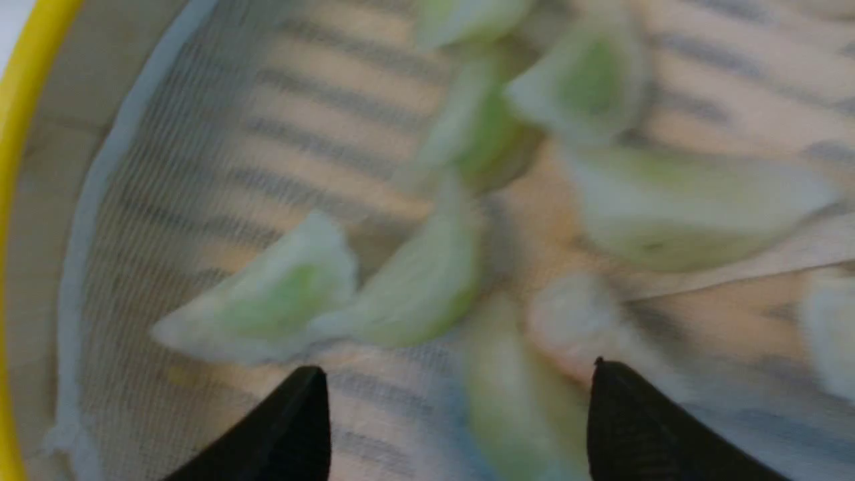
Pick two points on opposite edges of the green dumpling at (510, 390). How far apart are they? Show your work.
True size ≈ 2.5 cm
Opposite edges: (466, 396), (572, 382)
Size in pixels = √((572 − 466)² + (396 − 382)²) = 107 px
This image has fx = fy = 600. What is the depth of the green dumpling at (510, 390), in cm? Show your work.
Distance = focal length × true size ÷ size in pixels = 600 × 2.5 ÷ 107 = 14.0 cm
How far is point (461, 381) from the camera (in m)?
0.145
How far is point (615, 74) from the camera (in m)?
0.136
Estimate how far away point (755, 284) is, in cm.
14.3
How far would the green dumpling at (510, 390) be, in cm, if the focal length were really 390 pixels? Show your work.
Distance = focal length × true size ÷ size in pixels = 390 × 2.5 ÷ 107 = 9.1 cm
